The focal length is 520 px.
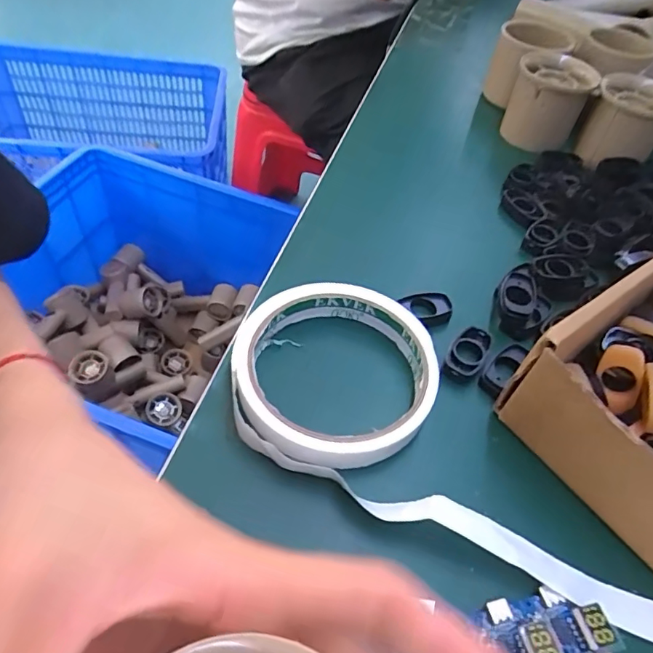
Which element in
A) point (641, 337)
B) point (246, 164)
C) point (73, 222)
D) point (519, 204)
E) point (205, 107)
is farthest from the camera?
point (205, 107)

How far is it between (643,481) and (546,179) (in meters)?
0.24

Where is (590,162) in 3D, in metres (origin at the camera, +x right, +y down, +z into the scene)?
(0.197, -0.123, 0.388)

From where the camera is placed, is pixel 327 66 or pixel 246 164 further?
pixel 246 164

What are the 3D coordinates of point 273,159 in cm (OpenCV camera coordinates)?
(-13.8, -43.7, 135.8)

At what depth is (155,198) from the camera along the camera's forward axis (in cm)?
98.4

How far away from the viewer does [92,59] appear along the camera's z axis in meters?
1.20

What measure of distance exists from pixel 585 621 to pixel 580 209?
0.25 metres

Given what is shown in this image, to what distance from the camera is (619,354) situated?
232 millimetres

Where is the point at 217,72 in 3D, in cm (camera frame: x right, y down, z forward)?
(-24.9, -58.3, 119.0)

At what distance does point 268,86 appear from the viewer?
0.84m

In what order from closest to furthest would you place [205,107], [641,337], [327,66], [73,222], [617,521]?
[617,521], [641,337], [327,66], [73,222], [205,107]

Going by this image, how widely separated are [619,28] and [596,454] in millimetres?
416

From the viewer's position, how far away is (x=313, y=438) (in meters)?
0.21

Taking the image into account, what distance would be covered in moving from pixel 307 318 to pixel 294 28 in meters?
0.68

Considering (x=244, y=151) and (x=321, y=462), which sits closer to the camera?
(x=321, y=462)

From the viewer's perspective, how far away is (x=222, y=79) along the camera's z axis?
120.8cm

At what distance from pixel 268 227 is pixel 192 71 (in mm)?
521

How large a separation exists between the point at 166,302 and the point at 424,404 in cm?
90.9

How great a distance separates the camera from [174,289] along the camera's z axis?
1.10 meters

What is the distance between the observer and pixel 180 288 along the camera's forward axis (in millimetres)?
1095

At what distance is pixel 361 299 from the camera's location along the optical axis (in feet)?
0.86

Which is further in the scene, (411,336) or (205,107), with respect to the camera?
(205,107)
